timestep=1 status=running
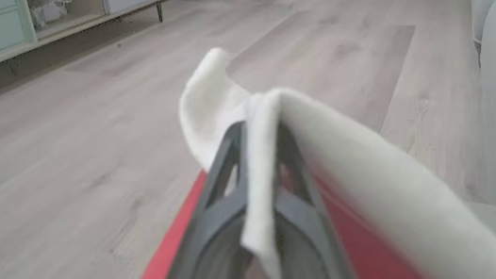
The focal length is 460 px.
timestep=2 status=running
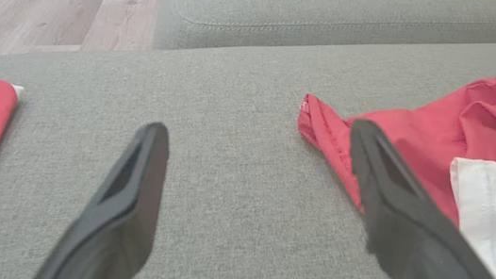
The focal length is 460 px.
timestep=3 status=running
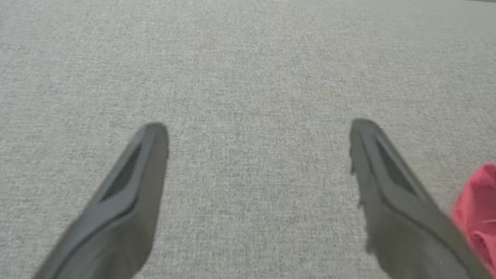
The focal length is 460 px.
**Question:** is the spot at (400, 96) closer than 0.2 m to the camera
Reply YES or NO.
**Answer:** NO

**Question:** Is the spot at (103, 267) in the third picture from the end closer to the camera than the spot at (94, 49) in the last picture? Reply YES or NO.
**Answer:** NO

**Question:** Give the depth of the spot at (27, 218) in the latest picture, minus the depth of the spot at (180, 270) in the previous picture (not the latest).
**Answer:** -0.05 m

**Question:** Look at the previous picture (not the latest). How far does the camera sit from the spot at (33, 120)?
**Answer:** 0.36 m

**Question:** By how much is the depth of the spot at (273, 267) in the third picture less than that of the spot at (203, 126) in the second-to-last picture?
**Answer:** 0.15 m

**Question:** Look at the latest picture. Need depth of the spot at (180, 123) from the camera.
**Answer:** 0.25 m

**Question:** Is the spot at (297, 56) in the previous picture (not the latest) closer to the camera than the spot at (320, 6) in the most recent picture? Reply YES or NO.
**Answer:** NO

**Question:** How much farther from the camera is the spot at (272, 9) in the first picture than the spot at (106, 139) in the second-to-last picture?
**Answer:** 2.53 m

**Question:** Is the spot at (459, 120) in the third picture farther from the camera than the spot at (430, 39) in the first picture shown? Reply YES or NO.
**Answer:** NO

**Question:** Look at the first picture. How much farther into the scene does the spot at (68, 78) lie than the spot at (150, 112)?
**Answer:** 0.42 m

